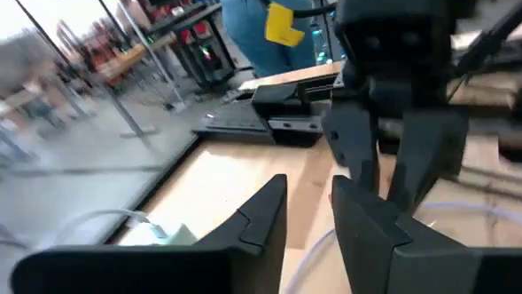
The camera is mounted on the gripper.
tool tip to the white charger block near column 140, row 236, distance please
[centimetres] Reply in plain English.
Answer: Something like 25.9 cm.
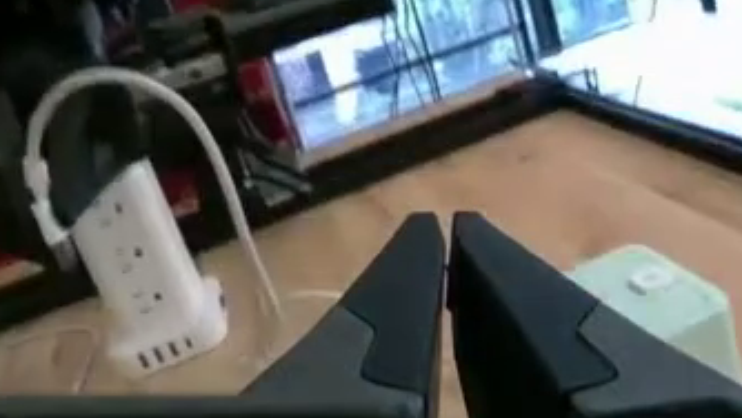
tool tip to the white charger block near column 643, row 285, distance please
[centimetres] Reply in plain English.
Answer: Something like 21.6 cm.
